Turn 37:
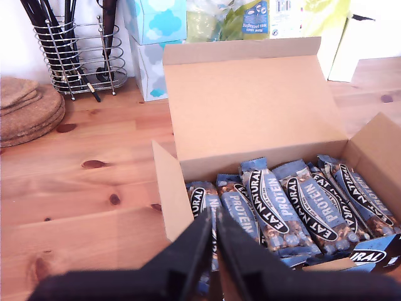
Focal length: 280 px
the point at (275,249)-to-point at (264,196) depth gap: 4.2 cm
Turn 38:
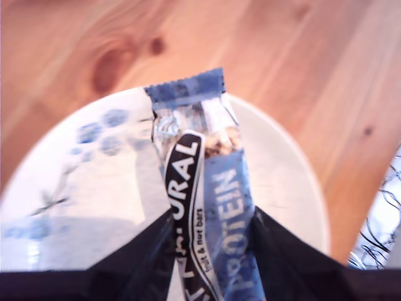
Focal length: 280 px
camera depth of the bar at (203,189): 12.5 cm
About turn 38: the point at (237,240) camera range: 12.3 cm
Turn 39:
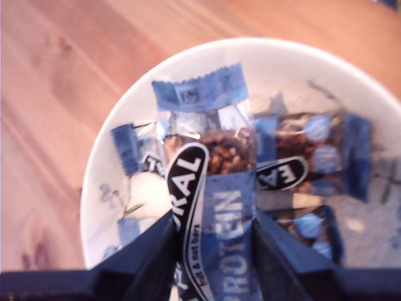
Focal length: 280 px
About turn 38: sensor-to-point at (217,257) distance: 12.2 cm
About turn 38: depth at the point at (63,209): 17.8 cm
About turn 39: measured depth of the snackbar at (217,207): 10.7 cm
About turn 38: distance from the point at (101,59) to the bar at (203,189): 13.8 cm
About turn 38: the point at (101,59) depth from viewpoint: 20.6 cm
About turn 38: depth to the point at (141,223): 18.9 cm
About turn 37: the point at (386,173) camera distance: 33.8 cm
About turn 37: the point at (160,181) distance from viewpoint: 26.3 cm
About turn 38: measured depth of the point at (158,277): 9.7 cm
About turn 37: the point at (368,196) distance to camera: 32.0 cm
